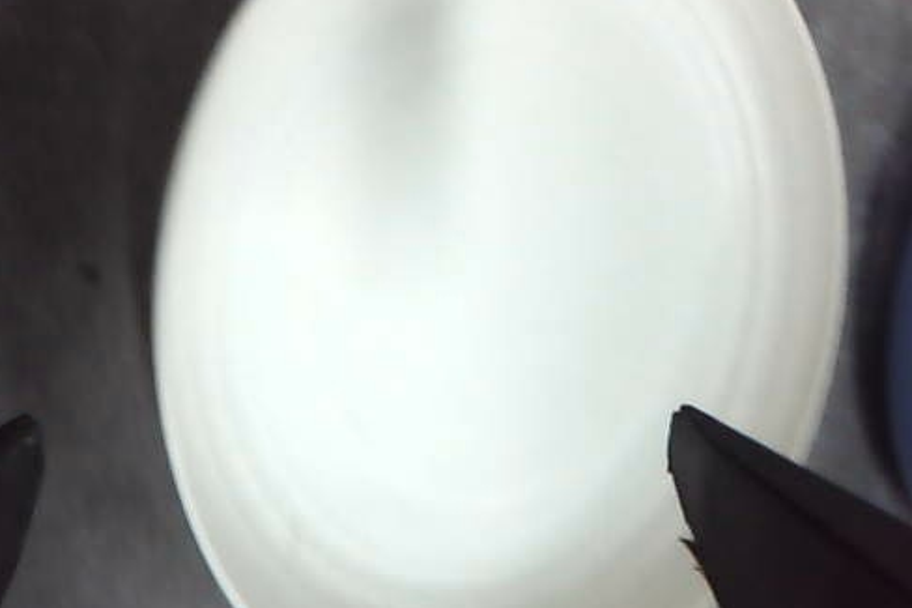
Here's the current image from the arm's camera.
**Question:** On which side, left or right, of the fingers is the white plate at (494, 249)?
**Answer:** Right.

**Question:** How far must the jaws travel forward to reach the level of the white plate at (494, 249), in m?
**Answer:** 0.097 m.

